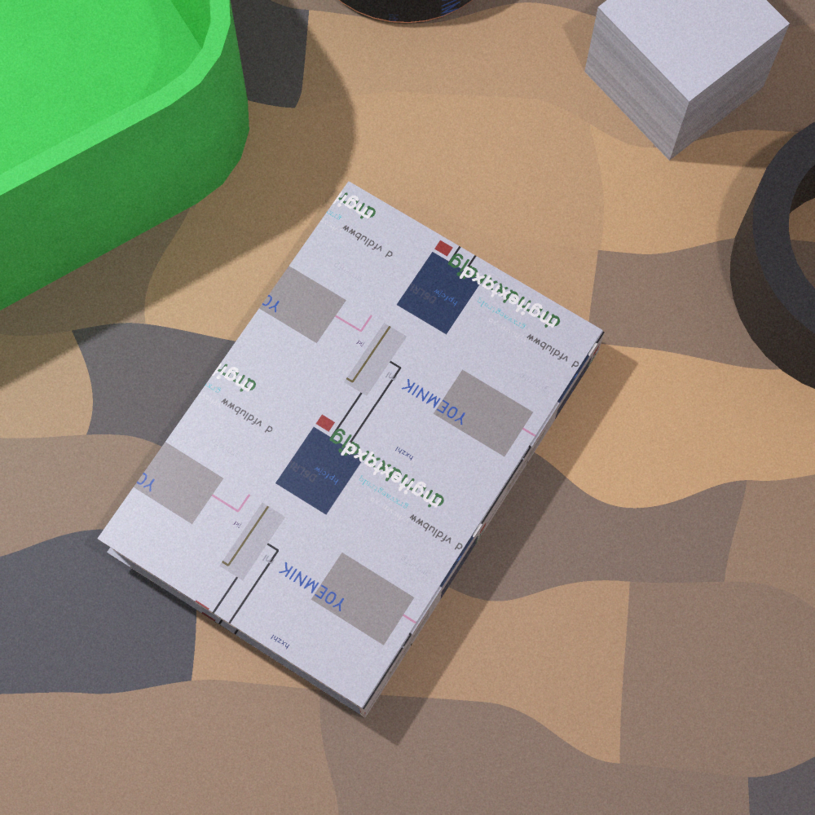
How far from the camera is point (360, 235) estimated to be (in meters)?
0.697

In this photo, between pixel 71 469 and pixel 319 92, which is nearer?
pixel 71 469

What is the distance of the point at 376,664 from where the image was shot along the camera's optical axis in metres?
0.647

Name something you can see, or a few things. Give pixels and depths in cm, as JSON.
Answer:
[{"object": "book", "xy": [353, 447], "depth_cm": 67.2}]

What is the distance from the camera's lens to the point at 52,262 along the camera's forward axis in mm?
701

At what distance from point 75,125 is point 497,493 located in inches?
9.25

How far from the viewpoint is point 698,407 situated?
2.303ft

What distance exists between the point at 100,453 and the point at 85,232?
86 mm

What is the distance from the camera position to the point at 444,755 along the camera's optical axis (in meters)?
0.661

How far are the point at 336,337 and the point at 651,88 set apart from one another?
6.26 inches

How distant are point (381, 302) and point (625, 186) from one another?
118 mm

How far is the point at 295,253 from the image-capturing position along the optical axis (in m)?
0.721

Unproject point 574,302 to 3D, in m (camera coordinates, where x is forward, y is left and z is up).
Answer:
(0.715, -0.067, 0.042)

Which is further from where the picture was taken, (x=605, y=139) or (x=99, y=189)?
(x=605, y=139)

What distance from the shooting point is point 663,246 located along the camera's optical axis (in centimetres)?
72.2

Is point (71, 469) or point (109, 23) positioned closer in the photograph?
point (71, 469)

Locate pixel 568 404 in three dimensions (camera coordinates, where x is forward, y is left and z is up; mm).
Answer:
(702, -63, 1)

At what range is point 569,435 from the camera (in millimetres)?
698
